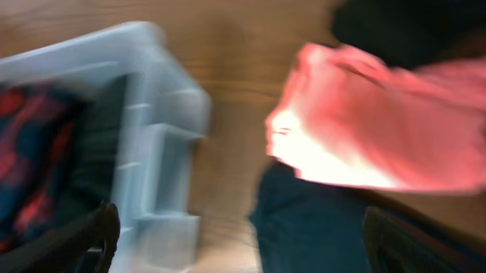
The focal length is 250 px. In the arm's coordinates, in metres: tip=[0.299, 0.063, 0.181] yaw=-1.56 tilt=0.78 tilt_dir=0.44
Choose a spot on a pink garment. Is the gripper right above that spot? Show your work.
Pink garment: pixel (375, 127)
Where the gripper would land: (305, 212)
Gap right in the image: about 0.067 m
Gap up in the image: about 0.070 m
Image right, in the arm's axes = (cos(yaw), sin(yaw)) = (cos(-1.56), sin(-1.56)) = (0.011, -1.000)
Image up, in the arm's axes = (-sin(yaw), cos(yaw)) = (1.000, 0.011)
Move = gap right * image right + gap up * image up = 0.067 * (0.011, -1.000) + 0.070 * (1.000, 0.011) = (0.071, -0.066) m
Goal = tip + move = (0.299, 0.063) + (0.071, -0.066) = (0.370, -0.003) m
Length of the move = sqrt(0.071^2 + (-0.066)^2) = 0.097 m
Lined up (within 0.02 m)? 0.097 >= 0.02, so no
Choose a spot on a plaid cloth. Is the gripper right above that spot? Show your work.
Plaid cloth: pixel (41, 108)
Where the gripper would land: (305, 212)
Gap right in the image: about -0.290 m
Gap up in the image: about 0.115 m
Image right, in the arm's axes = (cos(yaw), sin(yaw)) = (cos(-1.56), sin(-1.56)) = (0.011, -1.000)
Image up, in the arm's axes = (-sin(yaw), cos(yaw)) = (1.000, 0.011)
Move = gap right * image right + gap up * image up = -0.290 * (0.011, -1.000) + 0.115 * (1.000, 0.011) = (0.112, 0.291) m
Goal = tip + move = (0.299, 0.063) + (0.112, 0.291) = (0.411, 0.354) m
Length of the move = sqrt(0.112^2 + 0.291^2) = 0.312 m
Lined up (within 0.02 m)? 0.312 >= 0.02, so no
